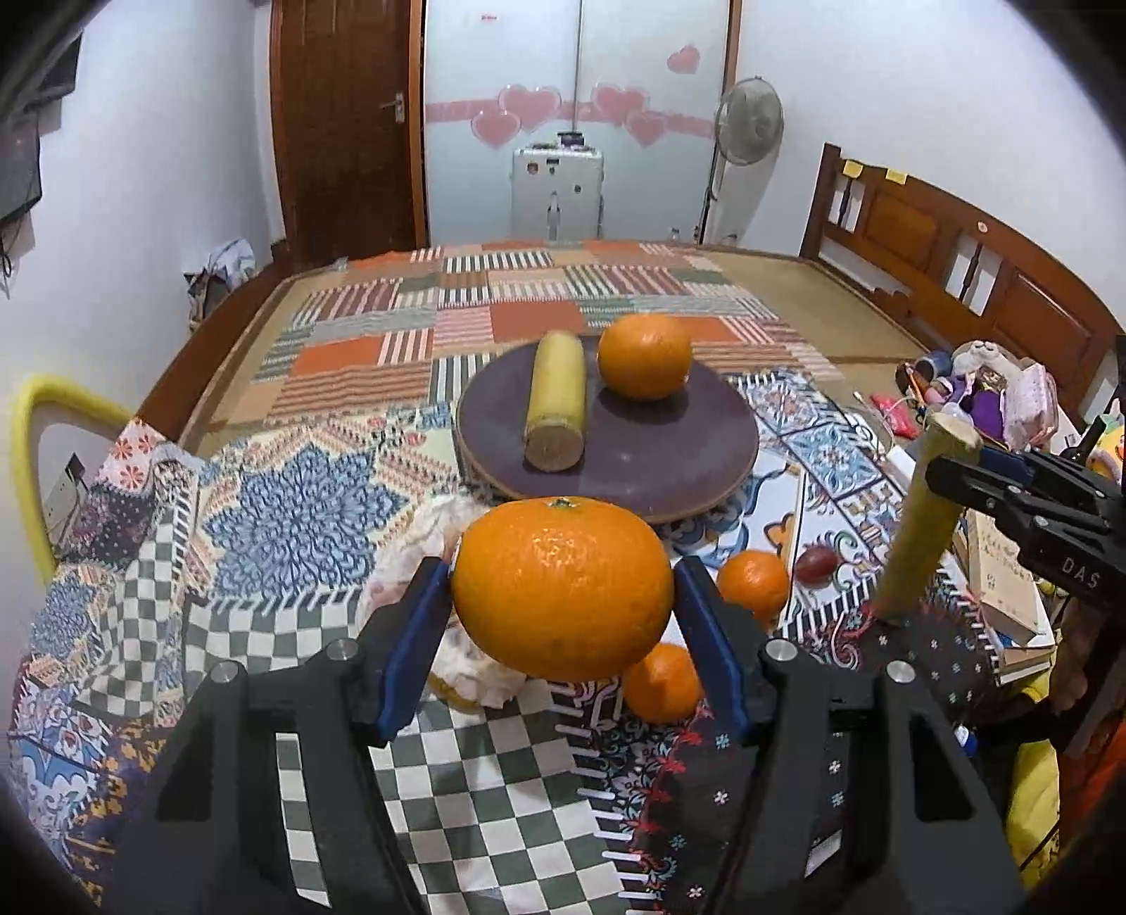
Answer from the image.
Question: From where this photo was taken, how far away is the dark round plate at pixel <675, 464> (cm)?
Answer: Around 26.3 centimeters

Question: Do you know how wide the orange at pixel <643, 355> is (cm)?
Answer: Around 6.8 centimeters

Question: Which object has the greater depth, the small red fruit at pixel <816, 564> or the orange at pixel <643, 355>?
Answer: The orange

